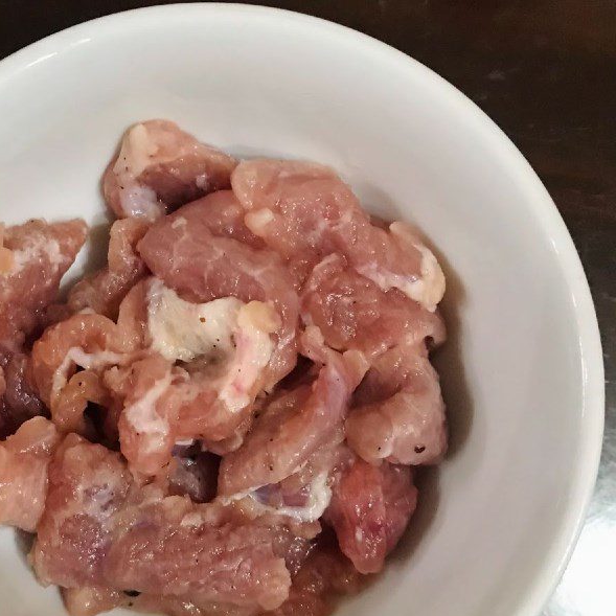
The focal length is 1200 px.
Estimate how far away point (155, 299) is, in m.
0.23
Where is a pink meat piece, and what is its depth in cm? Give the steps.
Location: (152, 538)
Opposite edges: (47, 506), (288, 577)
Size in the image = √((288 - 47)² + (577 - 506)²) = 251 px
Physical size ≈ 4.8 cm
Depth = focal length × physical size / size in the image = 1200 × 4.8 / 251 = 22.9 cm
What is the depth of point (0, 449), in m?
0.23
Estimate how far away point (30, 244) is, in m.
0.24
